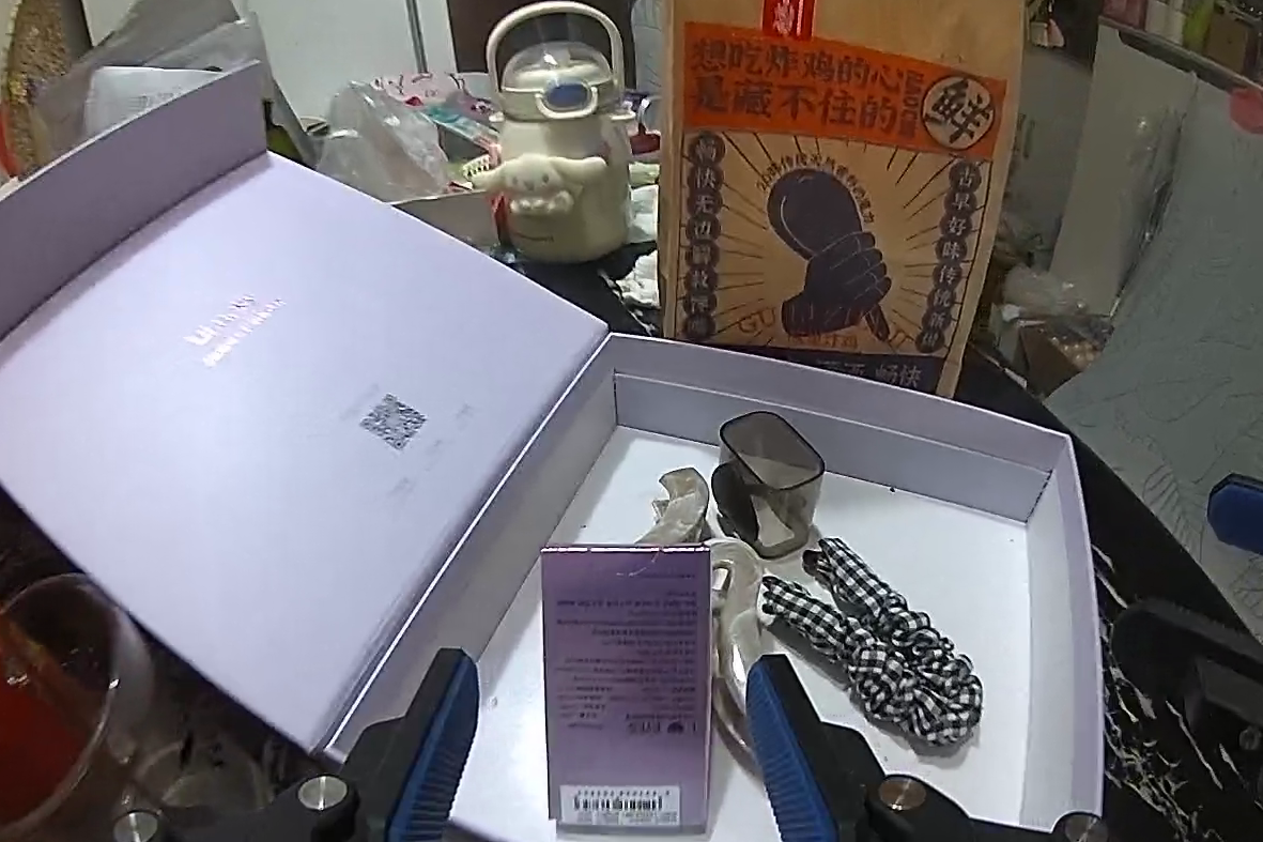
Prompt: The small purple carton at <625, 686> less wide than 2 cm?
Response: no

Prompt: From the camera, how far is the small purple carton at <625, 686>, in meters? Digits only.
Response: 0.189

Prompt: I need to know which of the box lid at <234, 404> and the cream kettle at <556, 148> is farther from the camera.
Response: cream kettle

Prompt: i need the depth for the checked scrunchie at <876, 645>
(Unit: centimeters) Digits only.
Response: 21.0

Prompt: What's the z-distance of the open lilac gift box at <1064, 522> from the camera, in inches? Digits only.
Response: 8.8

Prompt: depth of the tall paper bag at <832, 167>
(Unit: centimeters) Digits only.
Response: 23.5

